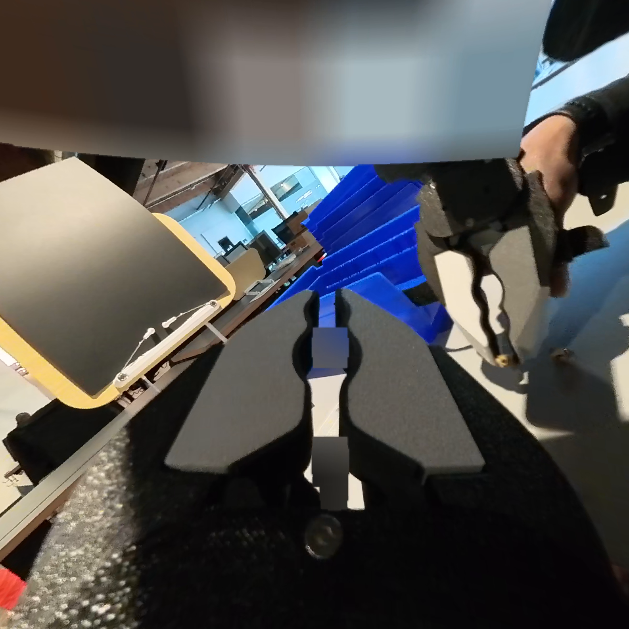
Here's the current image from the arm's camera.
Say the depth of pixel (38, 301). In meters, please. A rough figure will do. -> Pixel (38, 301) sits about 0.53 m away.
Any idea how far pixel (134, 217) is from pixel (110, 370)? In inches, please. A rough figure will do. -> Around 12 in, point to point.
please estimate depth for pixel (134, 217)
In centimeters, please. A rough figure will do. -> It's roughly 64 cm from the lens.
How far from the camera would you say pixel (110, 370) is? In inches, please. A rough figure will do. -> Pixel (110, 370) sits about 21 in away.
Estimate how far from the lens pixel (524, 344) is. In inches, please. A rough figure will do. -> About 8 in from the camera.
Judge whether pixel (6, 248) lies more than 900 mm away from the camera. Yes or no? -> no
